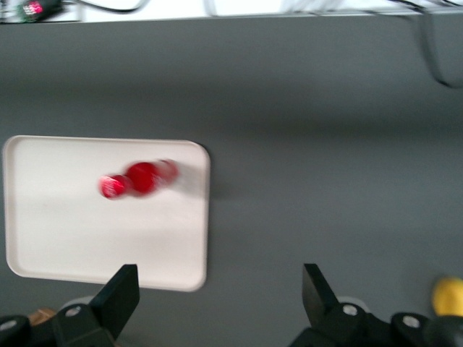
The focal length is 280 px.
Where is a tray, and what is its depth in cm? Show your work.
Pixel: (71, 239)
Endpoints: (5, 210), (208, 216)
Apparent size = √((208 - 5)² + (216 - 210)²) = 203 px
True size ≈ 38.9 cm
Depth = focal length × true size / apparent size = 280 × 38.9 / 203 = 53.7 cm
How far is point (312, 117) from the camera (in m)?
0.474
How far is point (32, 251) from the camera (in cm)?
52.8
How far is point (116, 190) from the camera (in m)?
0.343
